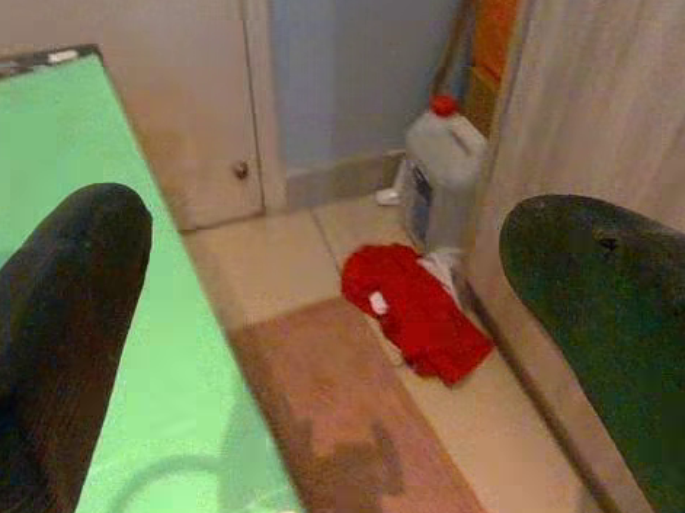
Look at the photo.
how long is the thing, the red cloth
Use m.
0.263 metres

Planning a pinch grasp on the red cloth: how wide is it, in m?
0.121 metres

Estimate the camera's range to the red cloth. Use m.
0.897 metres

